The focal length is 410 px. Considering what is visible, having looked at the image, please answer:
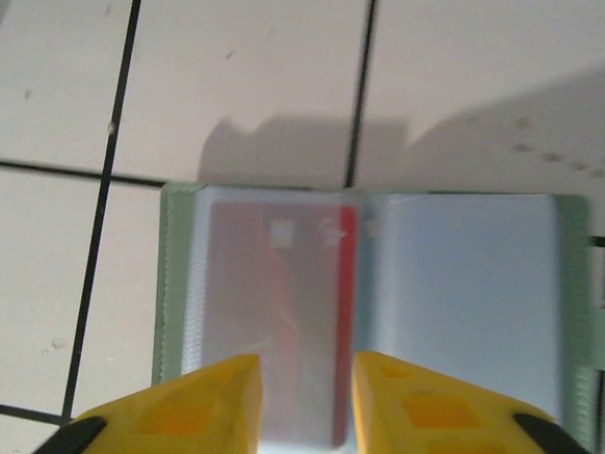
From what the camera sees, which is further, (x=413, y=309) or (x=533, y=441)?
(x=413, y=309)

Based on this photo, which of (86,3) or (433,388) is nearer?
(433,388)

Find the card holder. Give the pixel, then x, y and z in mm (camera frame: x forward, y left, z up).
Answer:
(473, 293), at (154, -64, -25)

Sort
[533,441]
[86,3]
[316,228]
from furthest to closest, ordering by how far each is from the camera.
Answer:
[86,3] → [316,228] → [533,441]

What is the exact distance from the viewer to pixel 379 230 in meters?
0.158

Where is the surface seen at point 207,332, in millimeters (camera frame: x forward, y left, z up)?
(154, 36, -40)

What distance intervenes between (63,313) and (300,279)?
0.327ft

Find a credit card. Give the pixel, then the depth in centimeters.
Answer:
(275, 302), 15.1 centimeters

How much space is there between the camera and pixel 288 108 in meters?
0.165

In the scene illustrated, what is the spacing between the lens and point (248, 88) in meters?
0.166

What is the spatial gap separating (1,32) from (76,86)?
0.044m

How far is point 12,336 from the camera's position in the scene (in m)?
0.167

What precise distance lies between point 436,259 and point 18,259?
0.559ft

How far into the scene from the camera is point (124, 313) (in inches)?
6.47

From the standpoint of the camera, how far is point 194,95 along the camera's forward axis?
16.8 cm

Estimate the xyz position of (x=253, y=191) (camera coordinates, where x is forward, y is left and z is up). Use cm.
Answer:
(15.6, 1.9, 1.3)

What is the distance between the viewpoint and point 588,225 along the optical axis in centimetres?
15.2

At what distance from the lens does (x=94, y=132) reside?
0.170 m

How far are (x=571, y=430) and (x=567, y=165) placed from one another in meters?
0.096
